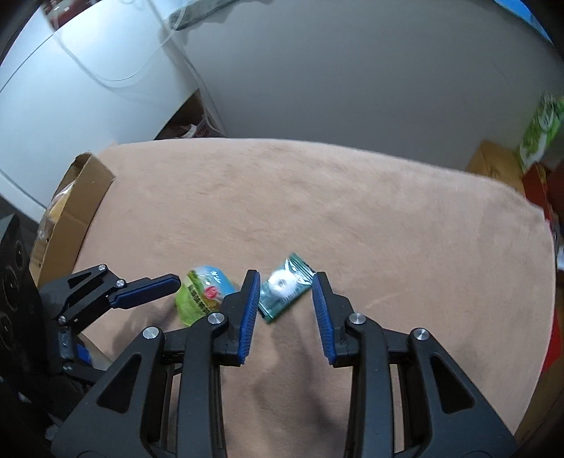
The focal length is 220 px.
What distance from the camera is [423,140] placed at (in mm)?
534

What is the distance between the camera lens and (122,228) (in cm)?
21.3

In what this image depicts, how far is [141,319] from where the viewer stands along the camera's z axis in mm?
155

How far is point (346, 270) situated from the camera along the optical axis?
135 millimetres

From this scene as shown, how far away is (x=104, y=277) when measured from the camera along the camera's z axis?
0.396ft

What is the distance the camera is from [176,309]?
6.01 inches

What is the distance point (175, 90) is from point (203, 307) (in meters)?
0.720

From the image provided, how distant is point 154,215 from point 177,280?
0.102 metres

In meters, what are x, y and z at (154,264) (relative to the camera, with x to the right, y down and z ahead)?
(-0.122, 0.038, 0.177)

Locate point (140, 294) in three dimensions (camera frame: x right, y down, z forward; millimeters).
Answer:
(-100, 49, 122)

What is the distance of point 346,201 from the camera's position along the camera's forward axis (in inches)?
6.14

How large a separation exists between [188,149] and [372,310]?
25.3cm

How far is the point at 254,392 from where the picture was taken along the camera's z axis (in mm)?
112

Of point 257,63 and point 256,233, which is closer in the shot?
point 256,233

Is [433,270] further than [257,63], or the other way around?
[257,63]

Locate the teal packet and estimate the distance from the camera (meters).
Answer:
(286,292), 0.132 meters

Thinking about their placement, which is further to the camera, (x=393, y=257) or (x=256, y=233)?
(x=256, y=233)

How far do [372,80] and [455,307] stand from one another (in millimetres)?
551
